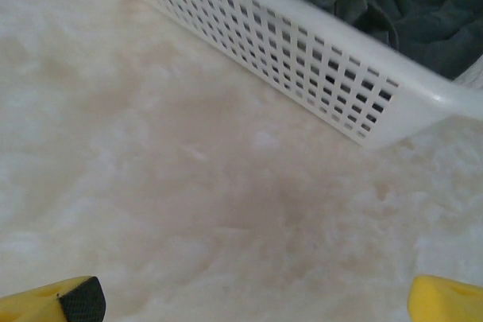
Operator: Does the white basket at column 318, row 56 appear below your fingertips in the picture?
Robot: No.
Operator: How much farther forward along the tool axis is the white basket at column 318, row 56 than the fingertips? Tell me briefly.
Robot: 11.2 cm ahead.
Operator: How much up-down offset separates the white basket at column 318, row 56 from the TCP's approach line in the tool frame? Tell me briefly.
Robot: 5.7 cm up in the wrist view.
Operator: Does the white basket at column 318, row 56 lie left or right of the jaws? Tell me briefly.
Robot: I'd say right.
